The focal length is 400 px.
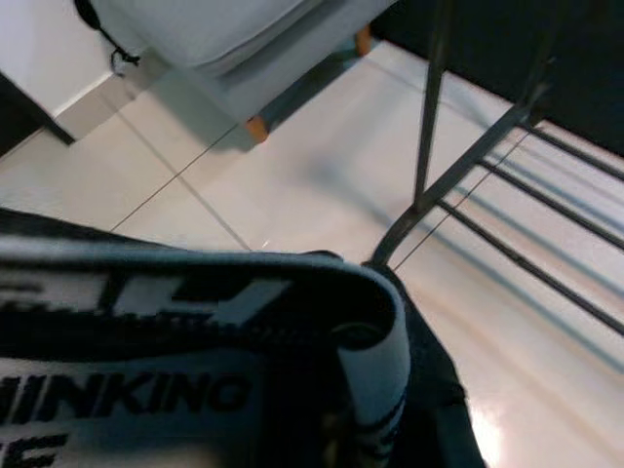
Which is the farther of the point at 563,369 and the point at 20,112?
the point at 20,112

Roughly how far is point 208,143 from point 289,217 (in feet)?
0.980

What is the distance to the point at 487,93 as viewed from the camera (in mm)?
812

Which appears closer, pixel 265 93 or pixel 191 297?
pixel 191 297

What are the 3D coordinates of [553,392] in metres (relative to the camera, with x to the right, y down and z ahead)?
(0.349, 0.236, 0.568)

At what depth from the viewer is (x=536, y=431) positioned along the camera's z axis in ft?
1.815

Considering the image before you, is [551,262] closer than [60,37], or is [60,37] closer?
[551,262]

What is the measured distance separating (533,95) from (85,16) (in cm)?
85.8

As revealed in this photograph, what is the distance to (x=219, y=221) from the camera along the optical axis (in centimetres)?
83.0

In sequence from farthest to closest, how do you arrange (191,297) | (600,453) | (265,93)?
(265,93)
(600,453)
(191,297)

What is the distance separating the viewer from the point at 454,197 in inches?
28.54

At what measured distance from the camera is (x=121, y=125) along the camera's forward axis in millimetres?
1017

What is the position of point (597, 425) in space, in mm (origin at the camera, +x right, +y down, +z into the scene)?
(391, 269, 541)

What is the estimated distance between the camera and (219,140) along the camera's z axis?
0.927 meters

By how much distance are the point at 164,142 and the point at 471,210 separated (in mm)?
712

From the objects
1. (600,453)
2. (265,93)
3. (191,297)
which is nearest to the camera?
(191,297)

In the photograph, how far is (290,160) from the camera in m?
0.857

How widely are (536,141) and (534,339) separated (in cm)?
36.9

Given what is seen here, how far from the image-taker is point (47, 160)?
3.338ft

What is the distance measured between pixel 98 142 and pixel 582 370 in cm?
111.2

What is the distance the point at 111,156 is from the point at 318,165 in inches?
20.82

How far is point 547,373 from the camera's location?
0.578 metres

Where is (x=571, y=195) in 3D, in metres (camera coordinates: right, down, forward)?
(0.451, -0.057, 0.682)
